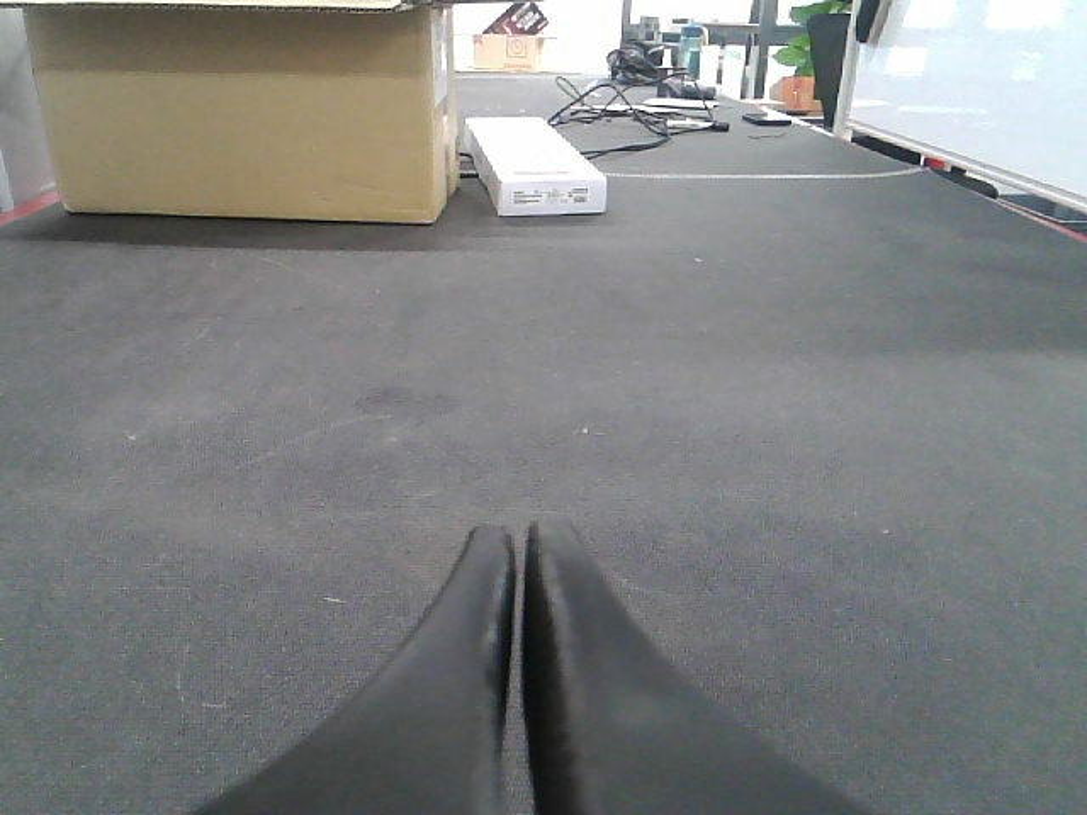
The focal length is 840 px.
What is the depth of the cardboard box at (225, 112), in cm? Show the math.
Actual size ≈ 47.9 cm
Edges: (43, 112), (454, 112)
Apparent size = 454 - 43 = 411 px
Distance = focal length * actual size / apparent size = 840 * 47.9 / 411 = 97.9 cm
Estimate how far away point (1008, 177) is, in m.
1.202
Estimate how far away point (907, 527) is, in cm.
44.2
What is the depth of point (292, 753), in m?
0.064
